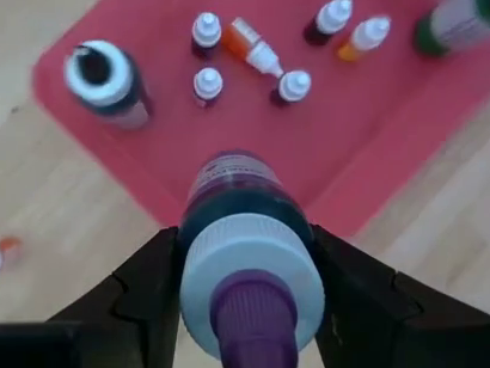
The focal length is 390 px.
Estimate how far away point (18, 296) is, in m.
0.271
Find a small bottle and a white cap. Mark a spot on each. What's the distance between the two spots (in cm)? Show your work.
Small bottle: pixel (371, 32), depth ≈ 24.3 cm
White cap: pixel (206, 28), depth ≈ 24.1 cm
Offset in the image plane ≈ 10.4 cm
Depth offset = 24.3 - 24.1 = 0.2 cm
Total distance = √(offset in the image plane² + depth offset²) = √(10.4² + 0.2²) = 10.4 cm
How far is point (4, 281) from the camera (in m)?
0.270
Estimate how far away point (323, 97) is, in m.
0.280
